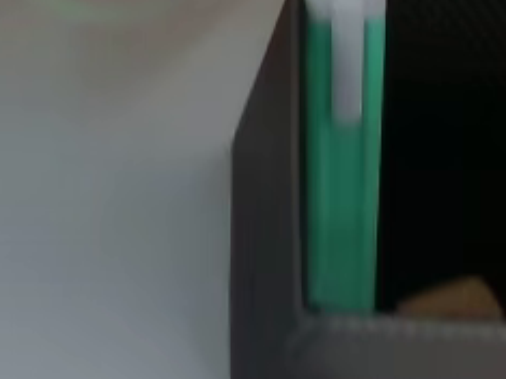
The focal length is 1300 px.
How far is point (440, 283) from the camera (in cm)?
33.0
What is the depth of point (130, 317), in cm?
32.8
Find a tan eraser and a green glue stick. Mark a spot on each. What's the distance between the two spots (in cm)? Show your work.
Tan eraser: pixel (446, 296), depth: about 32.1 cm
Green glue stick: pixel (341, 153), depth: about 26.0 cm
Offset in the image plane: about 5.7 cm
Depth offset = 32.1 - 26.0 = 6.1 cm
Total distance = sqrt(offset in the image plane^2 + depth offset^2) = sqrt(5.7^2 + 6.1^2) = 8.3 cm
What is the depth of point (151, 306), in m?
0.330
